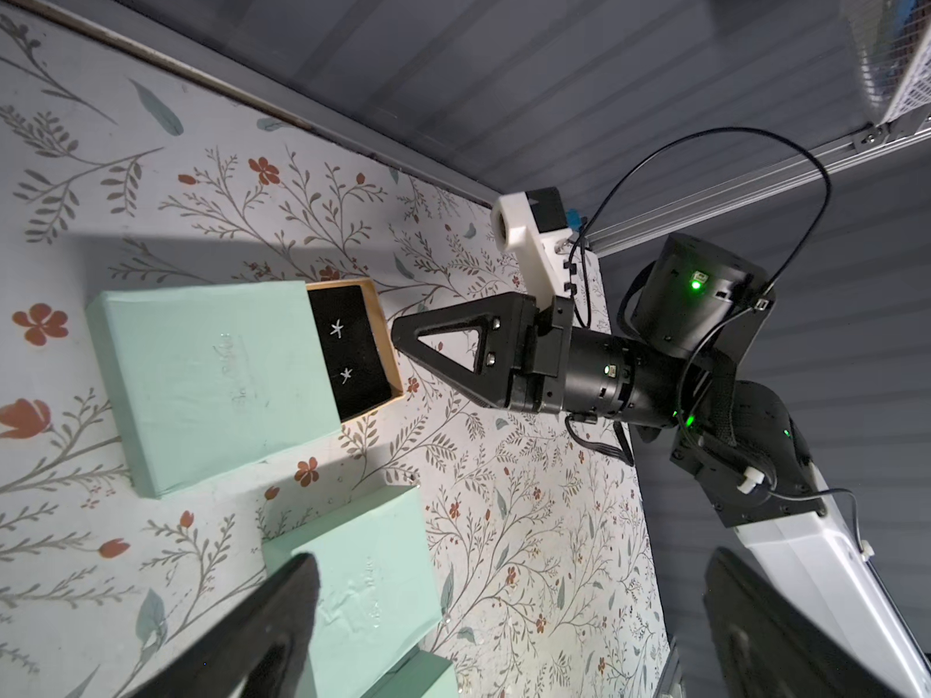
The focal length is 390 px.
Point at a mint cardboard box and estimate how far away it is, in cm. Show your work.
Pixel: (213, 367)
Edge pixels: (191, 287), (240, 465)
Size in the image = √((240 − 191)² + (465 − 287)²) = 185 px
Actual size ≈ 8.7 cm
Distance from the camera = focal length × actual size / size in the image = 390 × 8.7 / 185 = 18.3 cm
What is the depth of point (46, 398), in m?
0.175
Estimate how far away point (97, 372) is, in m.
0.189
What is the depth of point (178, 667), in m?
0.062
